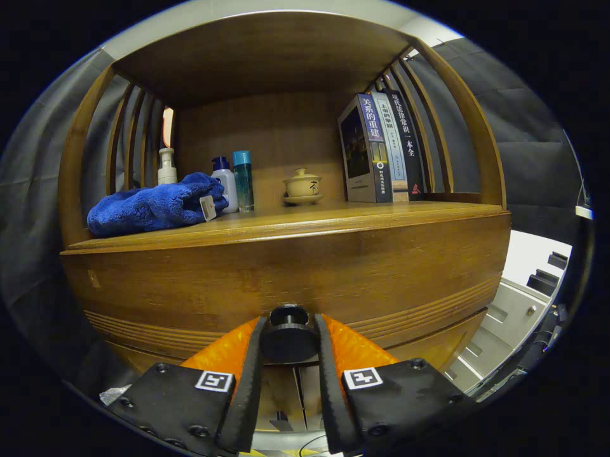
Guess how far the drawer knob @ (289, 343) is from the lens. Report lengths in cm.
From where the picture was taken, the drawer knob @ (289, 343) is about 10.8 cm away.
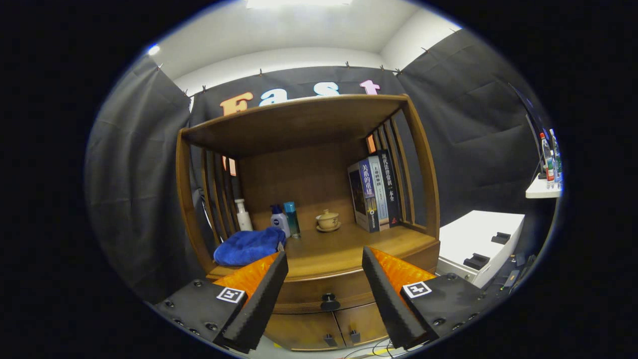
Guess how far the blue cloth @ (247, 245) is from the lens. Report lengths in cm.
From where the picture was taken, the blue cloth @ (247, 245) is about 35.7 cm away.
